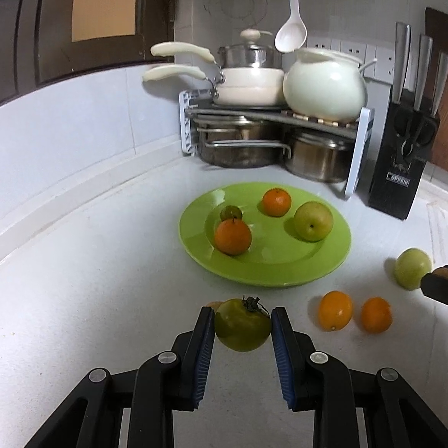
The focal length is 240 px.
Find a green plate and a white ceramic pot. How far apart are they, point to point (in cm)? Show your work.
Green plate: pixel (278, 258), depth ≈ 26.7 cm
White ceramic pot: pixel (325, 83), depth ≈ 28.4 cm
Offset in the image plane ≈ 28.7 cm
Depth offset = 28.4 - 26.7 = 1.7 cm
Total distance = √(offset in the image plane² + depth offset²) = √(28.7² + 1.7²) = 28.8 cm
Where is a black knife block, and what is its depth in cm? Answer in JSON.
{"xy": [410, 132], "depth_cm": 25.6}
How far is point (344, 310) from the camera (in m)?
0.188
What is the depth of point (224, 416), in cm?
14.5
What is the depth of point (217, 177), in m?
0.448
